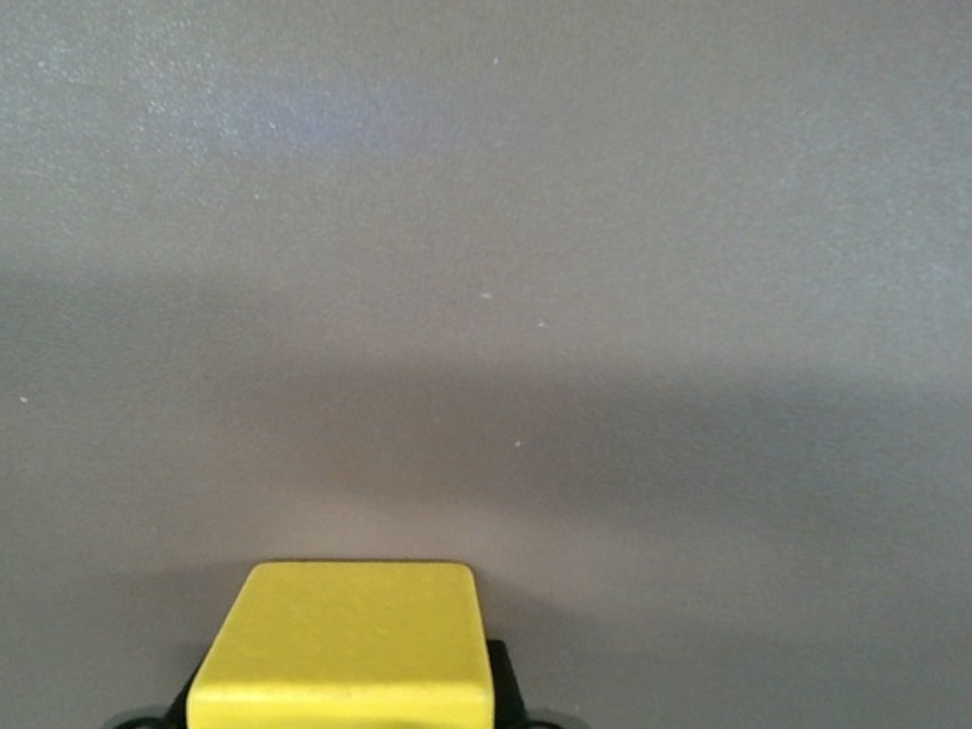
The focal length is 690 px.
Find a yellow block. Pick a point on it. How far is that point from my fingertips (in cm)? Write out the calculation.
Where the fingertips would meet: pixel (363, 678), depth ≈ 16.4 cm
Yellow block: pixel (343, 699), depth ≈ 11.1 cm
Ahead = object depth − fingertip depth = 11.1 − 16.4 = -5.3 cm
Right of the fingertips ≈ 0.0 cm
Down from the fingertips ≈ -1.6 cm
Total distance = √(ahead² + right² + down²) = √((-5.3)² + 0.0² + (-1.6)²) = 5.5 cm
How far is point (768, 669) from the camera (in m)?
0.16
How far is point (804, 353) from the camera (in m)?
0.14
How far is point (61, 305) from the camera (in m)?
0.14
